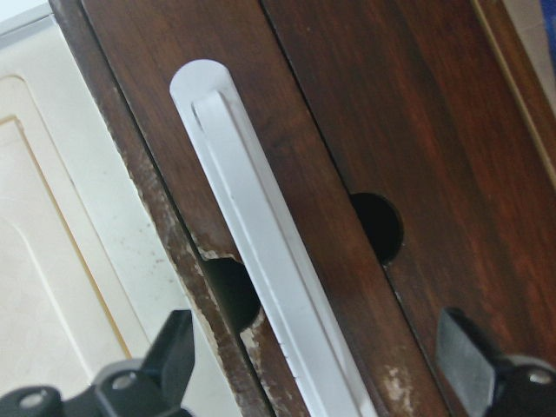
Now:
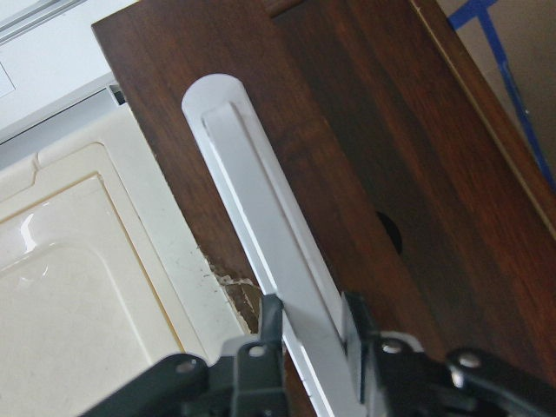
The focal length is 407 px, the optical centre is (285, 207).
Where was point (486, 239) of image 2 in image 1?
[501, 233]
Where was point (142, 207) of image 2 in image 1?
[77, 168]
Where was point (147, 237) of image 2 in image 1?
[82, 208]
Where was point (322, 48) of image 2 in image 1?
out of view
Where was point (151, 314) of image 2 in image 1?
[87, 305]
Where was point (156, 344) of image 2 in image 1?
[92, 343]
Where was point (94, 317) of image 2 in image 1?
[10, 307]
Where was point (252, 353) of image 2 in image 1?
on the gripper
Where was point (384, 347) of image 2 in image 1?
on the gripper
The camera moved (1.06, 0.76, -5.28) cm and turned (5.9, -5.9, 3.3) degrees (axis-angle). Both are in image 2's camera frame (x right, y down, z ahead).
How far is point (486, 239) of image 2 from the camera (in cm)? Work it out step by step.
In image 1: (501, 233)
Lens distortion: small
Corrected for the turn = (501, 233) rotated by (-5.9, 5.9, -3.3) degrees = (563, 264)
Disparity in x = 563 − 486 = 77 px
Pixels from centre = 563 − 285 = 278 px
Depth = (focal length × move right − pixels from centre × move ahead) / disparity = (407 × 1.06 − 278 × (-5.28)) / 77 = (431.42 − (-1467.84)) / 77 = 1899.26 / 77 = 24.7 cm
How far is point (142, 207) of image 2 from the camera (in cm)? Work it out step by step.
In image 1: (77, 168)
Lens distortion: small
Corrected for the turn = (77, 168) rotated by (-5.9, 5.9, -3.3) degrees = (127, 221)
Disparity in x = 127 − 142 = -15 px
Pixels from centre = 127 − 285 = -158 px
Depth = (focal length × move right − pixels from centre × move ahead) / disparity = (407 × 1.06 − (-158) × (-5.28)) / (-15) = (431.42 − 834.24) / (-15) = -402.82 / (-15) = 26.9 cm
